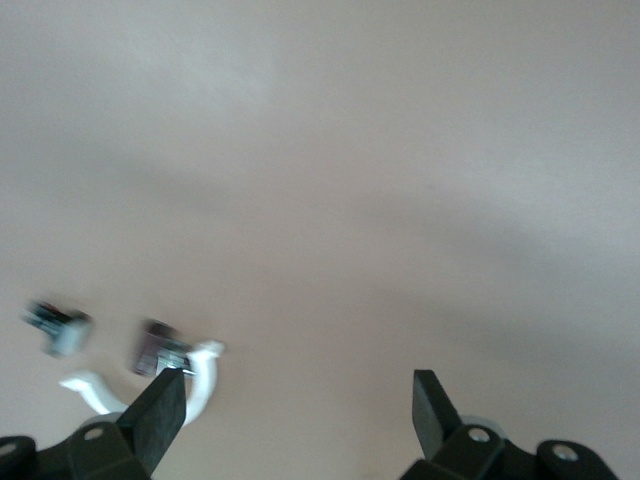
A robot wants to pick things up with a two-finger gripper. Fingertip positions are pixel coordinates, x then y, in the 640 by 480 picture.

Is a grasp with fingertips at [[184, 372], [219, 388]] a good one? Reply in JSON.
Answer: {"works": true}

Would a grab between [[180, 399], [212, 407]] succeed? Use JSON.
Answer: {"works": false, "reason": "off_balance"}

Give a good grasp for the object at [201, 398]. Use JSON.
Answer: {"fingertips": [[132, 340], [173, 368]]}

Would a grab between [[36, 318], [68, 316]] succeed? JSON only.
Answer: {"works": false, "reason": "too_narrow"}

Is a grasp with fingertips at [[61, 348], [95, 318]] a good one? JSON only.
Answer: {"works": false, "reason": "slips"}

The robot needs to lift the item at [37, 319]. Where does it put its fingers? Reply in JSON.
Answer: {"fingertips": [[21, 311], [89, 332]]}

